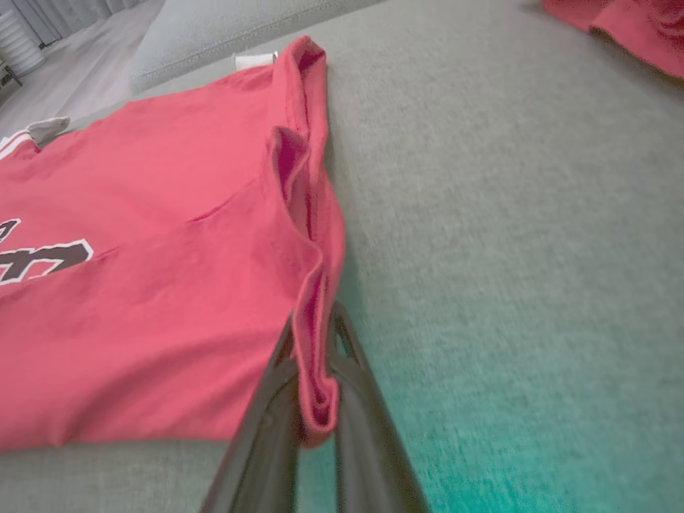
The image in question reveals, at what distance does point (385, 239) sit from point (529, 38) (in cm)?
15.3

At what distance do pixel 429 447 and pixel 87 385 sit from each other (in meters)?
0.113

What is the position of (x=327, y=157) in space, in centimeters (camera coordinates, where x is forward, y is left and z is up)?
(17.2, 0.7, 4.7)

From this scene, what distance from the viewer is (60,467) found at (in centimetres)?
11.0

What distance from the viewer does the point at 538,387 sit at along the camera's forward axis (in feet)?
0.322

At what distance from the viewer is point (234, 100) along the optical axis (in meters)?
0.221

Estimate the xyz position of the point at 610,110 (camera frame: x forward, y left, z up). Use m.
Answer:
(0.154, -0.109, 0.060)

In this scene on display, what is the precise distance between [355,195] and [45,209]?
186mm

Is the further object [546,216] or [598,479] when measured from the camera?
[546,216]

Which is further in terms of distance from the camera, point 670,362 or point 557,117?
point 557,117

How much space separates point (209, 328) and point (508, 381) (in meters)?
0.095

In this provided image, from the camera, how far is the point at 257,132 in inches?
7.49

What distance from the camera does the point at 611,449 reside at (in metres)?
0.087

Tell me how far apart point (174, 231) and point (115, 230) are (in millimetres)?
38

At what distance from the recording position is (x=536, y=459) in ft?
0.291

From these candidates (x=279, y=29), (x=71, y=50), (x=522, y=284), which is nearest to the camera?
(x=522, y=284)

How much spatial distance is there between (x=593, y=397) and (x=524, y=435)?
0.021 meters

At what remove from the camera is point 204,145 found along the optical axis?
0.195 meters

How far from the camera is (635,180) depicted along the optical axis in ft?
0.427

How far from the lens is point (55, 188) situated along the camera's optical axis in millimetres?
208

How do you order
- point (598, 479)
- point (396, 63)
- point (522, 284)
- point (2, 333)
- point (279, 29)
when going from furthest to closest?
1. point (279, 29)
2. point (396, 63)
3. point (2, 333)
4. point (522, 284)
5. point (598, 479)

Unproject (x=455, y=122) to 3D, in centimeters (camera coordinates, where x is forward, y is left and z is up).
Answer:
(16.7, -5.1, 6.0)

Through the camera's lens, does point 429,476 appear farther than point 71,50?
No
